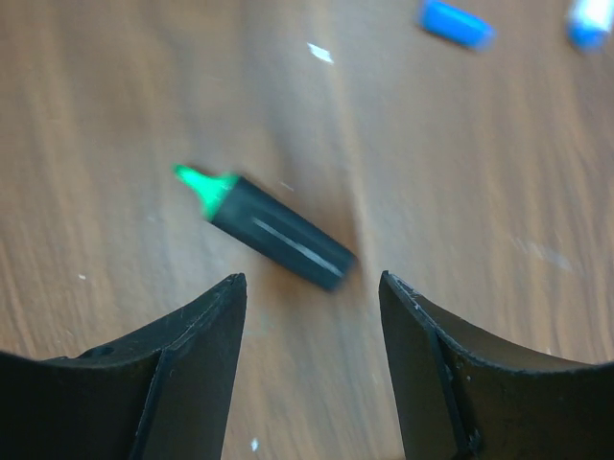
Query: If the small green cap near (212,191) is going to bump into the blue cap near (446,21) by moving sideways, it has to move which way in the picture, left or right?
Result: Right
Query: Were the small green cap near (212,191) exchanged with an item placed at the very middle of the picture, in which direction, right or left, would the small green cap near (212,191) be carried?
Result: Right
